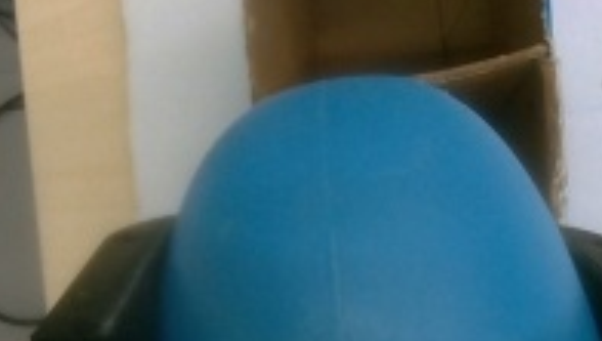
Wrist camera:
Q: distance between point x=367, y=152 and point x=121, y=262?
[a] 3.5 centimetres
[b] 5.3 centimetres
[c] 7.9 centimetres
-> a
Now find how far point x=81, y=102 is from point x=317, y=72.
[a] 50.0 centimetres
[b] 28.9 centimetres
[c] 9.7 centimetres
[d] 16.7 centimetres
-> d
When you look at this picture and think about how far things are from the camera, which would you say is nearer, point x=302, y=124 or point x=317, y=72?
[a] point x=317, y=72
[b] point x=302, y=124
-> b
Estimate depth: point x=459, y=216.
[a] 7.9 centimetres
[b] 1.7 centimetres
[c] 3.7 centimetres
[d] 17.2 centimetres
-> a
